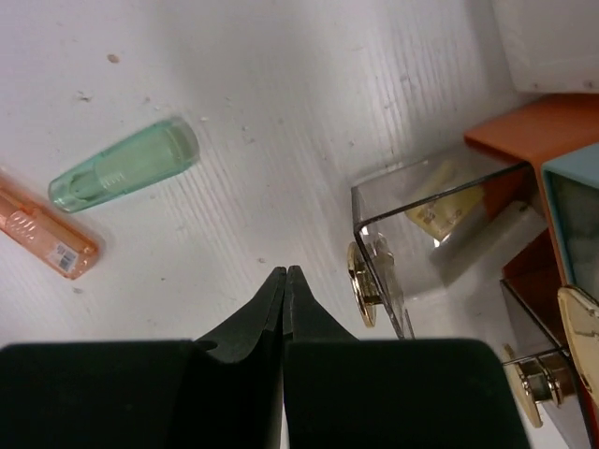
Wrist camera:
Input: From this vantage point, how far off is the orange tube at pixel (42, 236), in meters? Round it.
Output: That's 0.21m.
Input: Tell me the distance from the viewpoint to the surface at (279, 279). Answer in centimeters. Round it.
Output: I'd estimate 13cm.
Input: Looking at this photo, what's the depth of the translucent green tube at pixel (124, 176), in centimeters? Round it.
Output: I'd say 19cm.
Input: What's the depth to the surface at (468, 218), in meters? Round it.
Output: Looks like 0.19m.
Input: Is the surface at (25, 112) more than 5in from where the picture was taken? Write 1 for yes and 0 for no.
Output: 1
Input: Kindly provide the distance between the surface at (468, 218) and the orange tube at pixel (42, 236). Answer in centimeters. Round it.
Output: Around 24cm.
